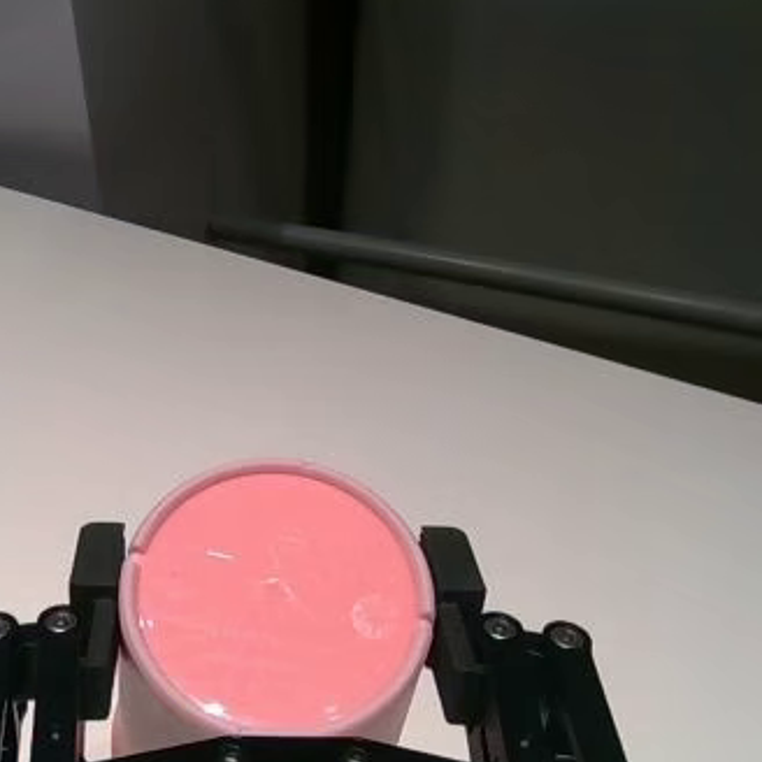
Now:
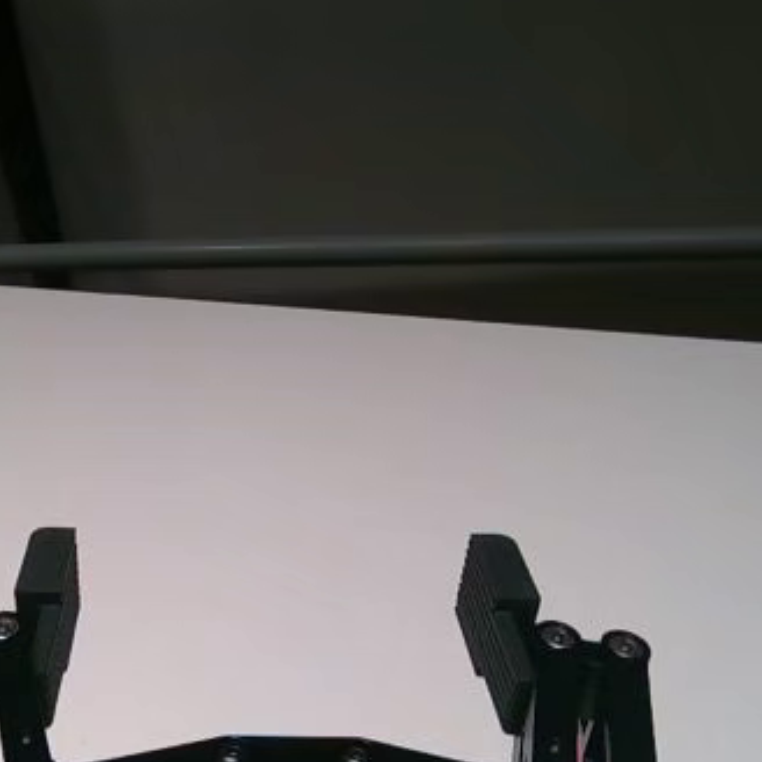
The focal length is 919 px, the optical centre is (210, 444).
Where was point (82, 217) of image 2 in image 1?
[373, 207]
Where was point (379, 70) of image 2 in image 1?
[747, 123]
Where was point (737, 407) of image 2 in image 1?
out of view
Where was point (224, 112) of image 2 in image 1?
[558, 134]
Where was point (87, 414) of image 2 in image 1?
[470, 455]
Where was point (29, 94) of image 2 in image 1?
[354, 76]
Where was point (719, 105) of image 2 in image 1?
out of view
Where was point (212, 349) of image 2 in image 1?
[603, 414]
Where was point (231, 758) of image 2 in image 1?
on the gripper
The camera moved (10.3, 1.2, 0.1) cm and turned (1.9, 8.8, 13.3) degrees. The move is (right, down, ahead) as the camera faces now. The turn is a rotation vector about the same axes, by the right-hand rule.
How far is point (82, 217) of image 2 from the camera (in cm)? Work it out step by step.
Same point in image 1: (373, 207)
Lens distortion: small
With the camera's turn undone = (373, 207) rotated by (-1.9, -8.8, -13.3) degrees = (177, 227)
Shift in x = 177 − 82 = 95 px
Pixels from centre = 177 − 210 = -33 px
Depth = (focal length × move right − pixels from centre × move ahead) / shift = (919 × 10.3 − (-33) × 0.1) / 95 = (9465.7 − (-3.3)) / 95 = 9469 / 95 = 99.7 cm
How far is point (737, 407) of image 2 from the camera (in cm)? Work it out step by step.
Same point in image 1: out of view, so can't triangulate
Depth ≈ 34.2 cm
